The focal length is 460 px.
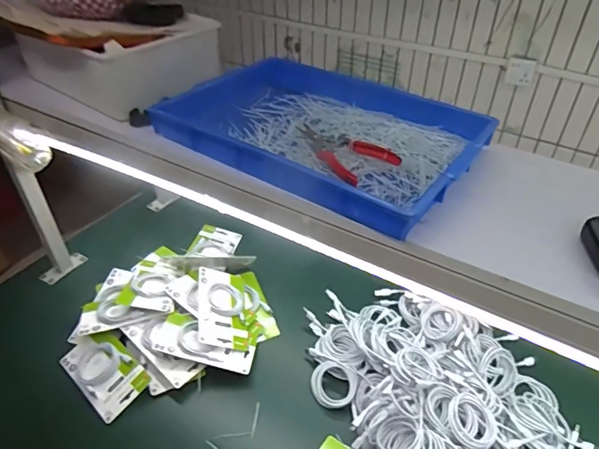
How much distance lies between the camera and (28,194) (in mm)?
919

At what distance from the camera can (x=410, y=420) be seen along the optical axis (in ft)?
2.41

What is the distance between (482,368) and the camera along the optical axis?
2.674 feet

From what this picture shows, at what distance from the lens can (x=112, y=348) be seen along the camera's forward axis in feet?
2.85

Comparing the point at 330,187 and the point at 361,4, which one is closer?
the point at 330,187

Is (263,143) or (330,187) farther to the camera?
(263,143)

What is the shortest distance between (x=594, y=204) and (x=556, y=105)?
1.17m

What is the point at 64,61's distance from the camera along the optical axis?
0.79 meters

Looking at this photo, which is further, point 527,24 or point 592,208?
point 527,24

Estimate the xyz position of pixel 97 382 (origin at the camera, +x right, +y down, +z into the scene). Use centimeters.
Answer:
(-36.5, 28.5, 84.1)

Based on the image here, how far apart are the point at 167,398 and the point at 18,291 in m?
0.44

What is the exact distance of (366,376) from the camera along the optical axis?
0.85 metres

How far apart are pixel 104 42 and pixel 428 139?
47.9 cm

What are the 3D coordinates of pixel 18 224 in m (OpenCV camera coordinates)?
(-0.960, 0.001, 1.595)

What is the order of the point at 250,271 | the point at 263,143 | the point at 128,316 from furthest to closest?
the point at 250,271 → the point at 128,316 → the point at 263,143

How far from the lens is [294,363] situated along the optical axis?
0.88 m

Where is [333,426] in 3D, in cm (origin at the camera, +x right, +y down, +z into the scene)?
(5.9, 34.9, 79.6)

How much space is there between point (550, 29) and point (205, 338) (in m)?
1.34

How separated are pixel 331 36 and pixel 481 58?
0.57m

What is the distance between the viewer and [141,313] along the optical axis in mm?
902

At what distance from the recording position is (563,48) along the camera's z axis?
4.588ft

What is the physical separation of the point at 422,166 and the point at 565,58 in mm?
1125

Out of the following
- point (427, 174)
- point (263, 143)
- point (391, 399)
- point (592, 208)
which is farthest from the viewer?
point (391, 399)
